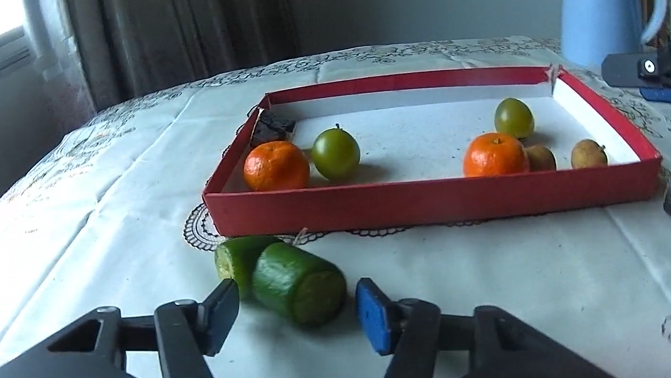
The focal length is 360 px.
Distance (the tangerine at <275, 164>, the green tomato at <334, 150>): 41 mm.
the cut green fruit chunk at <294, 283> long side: 43 mm.
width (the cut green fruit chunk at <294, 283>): 28 mm.
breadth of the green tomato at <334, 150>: 34 mm.
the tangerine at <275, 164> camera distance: 230 mm.
